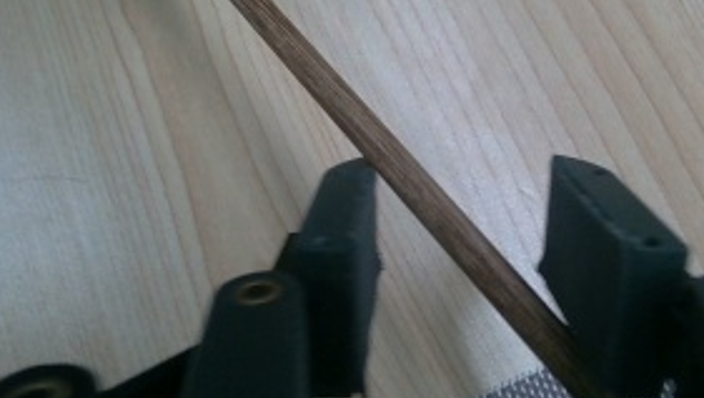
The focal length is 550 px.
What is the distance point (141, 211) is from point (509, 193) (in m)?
0.097

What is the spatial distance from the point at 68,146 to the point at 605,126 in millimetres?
148

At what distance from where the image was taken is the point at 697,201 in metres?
0.145

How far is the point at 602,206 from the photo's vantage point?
0.078m

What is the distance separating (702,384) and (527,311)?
0.028 meters

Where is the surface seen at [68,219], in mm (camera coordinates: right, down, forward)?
(-71, 5, 148)

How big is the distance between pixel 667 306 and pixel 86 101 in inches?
5.83

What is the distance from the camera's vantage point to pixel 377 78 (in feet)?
0.508

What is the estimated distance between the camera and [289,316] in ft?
0.218

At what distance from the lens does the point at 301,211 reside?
0.482 ft

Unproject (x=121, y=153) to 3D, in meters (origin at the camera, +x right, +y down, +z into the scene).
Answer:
(-0.060, -0.012, 0.152)

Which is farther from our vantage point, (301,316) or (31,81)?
(31,81)

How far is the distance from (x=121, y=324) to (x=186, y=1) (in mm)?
90

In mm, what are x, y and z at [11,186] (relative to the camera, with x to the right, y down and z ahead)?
(-87, -4, 150)

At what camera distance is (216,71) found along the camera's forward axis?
15.6 centimetres

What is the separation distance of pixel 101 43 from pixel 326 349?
0.405 ft

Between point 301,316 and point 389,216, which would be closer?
point 301,316

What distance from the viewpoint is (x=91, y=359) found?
14.0 centimetres

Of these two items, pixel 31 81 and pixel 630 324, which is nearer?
pixel 630 324

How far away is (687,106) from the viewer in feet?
0.495

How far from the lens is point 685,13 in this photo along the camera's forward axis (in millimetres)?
157
